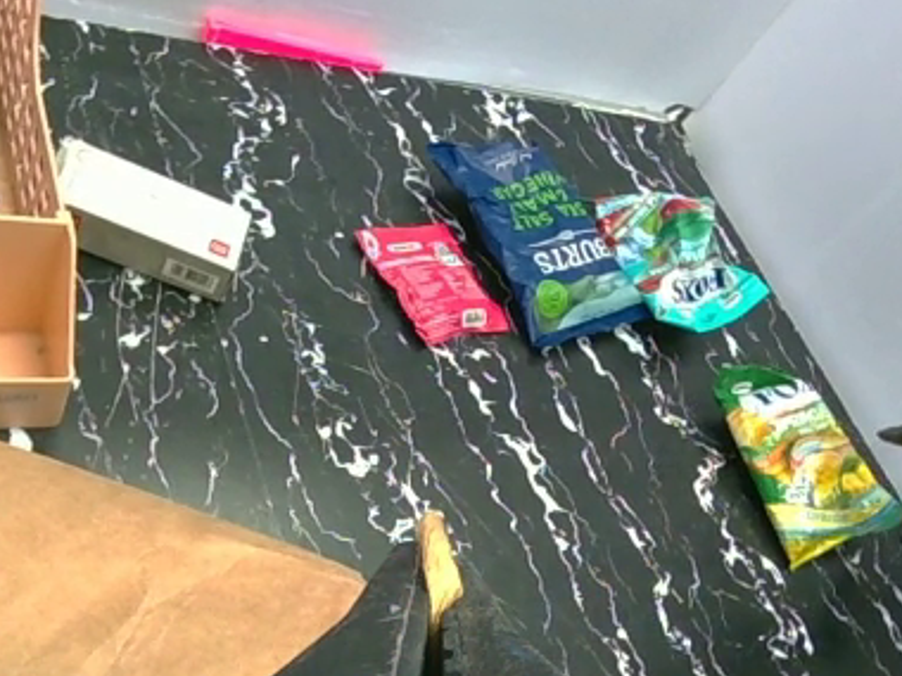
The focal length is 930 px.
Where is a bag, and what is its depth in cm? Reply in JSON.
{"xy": [824, 499], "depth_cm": 72.6}
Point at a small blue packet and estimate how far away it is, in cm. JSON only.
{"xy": [570, 285], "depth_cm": 72.1}
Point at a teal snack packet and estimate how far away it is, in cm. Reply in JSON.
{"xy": [661, 233], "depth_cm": 79.9}
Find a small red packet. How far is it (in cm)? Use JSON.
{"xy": [418, 257], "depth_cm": 68.6}
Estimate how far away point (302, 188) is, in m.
0.677
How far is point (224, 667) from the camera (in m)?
0.220
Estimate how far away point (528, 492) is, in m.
0.621
